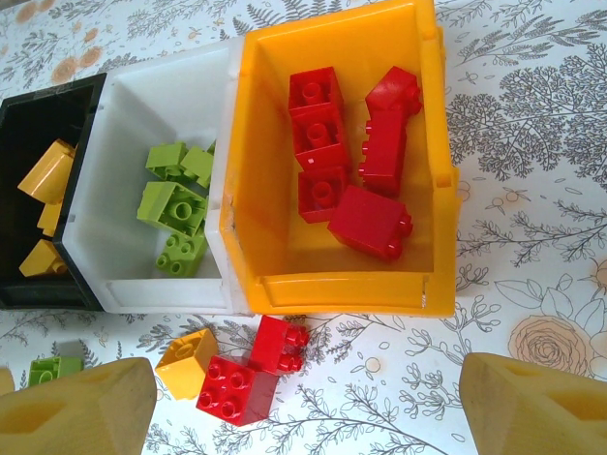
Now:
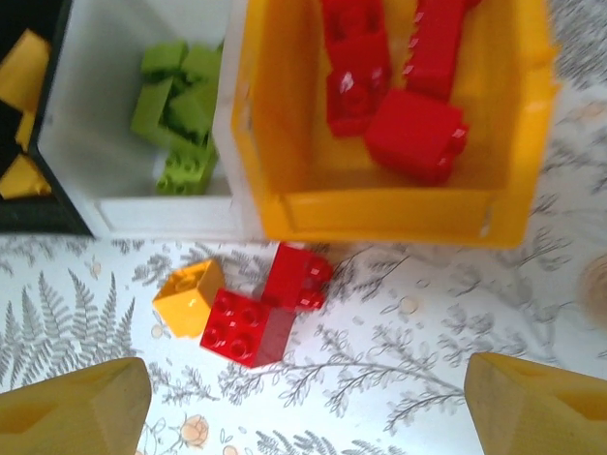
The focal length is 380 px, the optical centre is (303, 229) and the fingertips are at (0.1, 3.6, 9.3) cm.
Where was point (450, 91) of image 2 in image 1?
[400, 183]
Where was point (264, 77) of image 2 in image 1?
[245, 186]
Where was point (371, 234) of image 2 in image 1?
[335, 308]
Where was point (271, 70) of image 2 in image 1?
[251, 178]
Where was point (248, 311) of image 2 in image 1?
[236, 375]
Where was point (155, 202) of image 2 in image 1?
[157, 282]
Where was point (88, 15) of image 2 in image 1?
[105, 132]
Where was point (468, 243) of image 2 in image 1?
[412, 314]
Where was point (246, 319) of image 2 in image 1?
[235, 383]
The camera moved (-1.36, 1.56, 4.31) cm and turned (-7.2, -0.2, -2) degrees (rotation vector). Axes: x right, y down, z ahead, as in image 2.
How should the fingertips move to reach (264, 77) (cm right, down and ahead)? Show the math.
Same point in image 1: (245, 186)
Lens distortion: small
Corrected for the turn = (245, 186) rotated by (7.2, 0.2, 2) degrees = (247, 135)
Disparity in y = 135 - 77 = 58 px
Pixels from centre = 135 - 229 = -94 px
Depth = (focal length * move down - pixels from centre * move ahead) / disparity = (380 * 1.56 - (-94) * 4.31) / 58 = (592.8 - (-405.14)) / 58 = 997.94 / 58 = 17.2 cm
Right of the camera = (x - centre x) * depth / focal length = (264 - 303) * 17.2 / 380 = -1.8 cm
Down from the camera = (y - centre y) * depth / focal length = (77 - 229) * 17.2 / 380 = -6.9 cm
Offset = (right, down, depth) - fingertips = (-1.8, -6.9, 17.2) - (0.1, 3.6, 9.3) = (-1.9, -10.5, 7.9) cm
Between the fingers? no
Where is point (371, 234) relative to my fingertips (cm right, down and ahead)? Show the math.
Same point in image 1: (335, 308)
Lens distortion: small
Corrected for the turn = (335, 308) rotated by (7.2, 0.2, 2) degrees = (334, 260)
Disparity in x = 334 - 371 = -37 px
Pixels from centre = 334 - 303 = 31 px
Depth = (focal length * move right - pixels from centre * move ahead) / disparity = (380 * (-1.36) - 31 * 4.31) / (-37) = (-516.8 - 133.61) / (-37) = -650.41 / (-37) = 17.6 cm
Right of the camera = (x - centre x) * depth / focal length = (371 - 303) * 17.6 / 380 = 3.1 cm
Down from the camera = (y - centre y) * depth / focal length = (234 - 229) * 17.6 / 380 = 0.2 cm
Offset = (right, down, depth) - fingertips = (3.1, 0.2, 17.6) - (0.1, 3.6, 9.3) = (3.0, -3.4, 8.3) cm
Between the fingers? no
